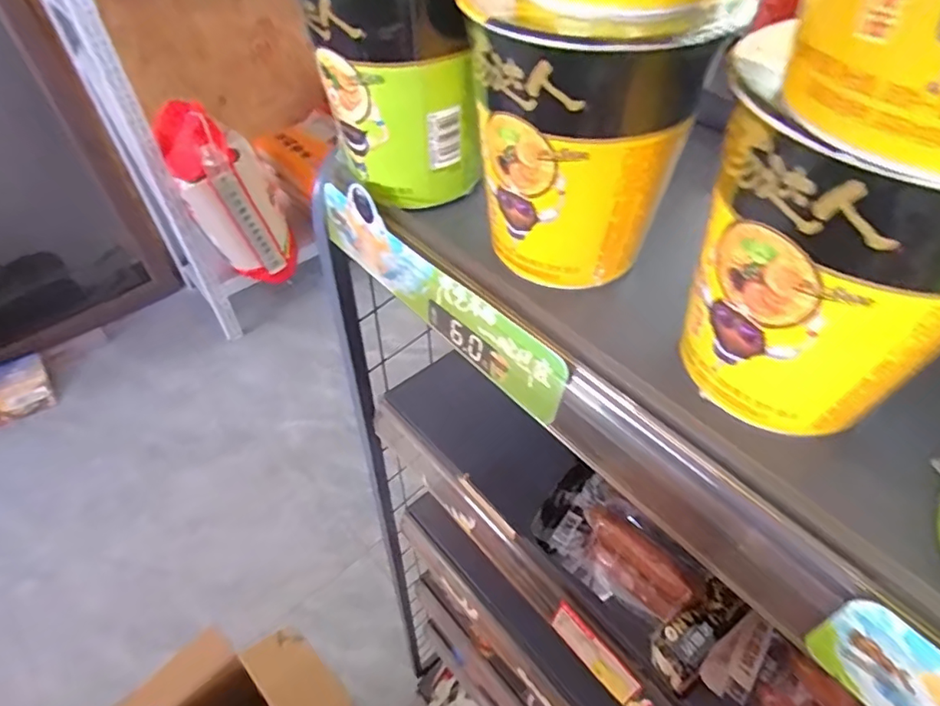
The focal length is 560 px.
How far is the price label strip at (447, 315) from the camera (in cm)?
30.0
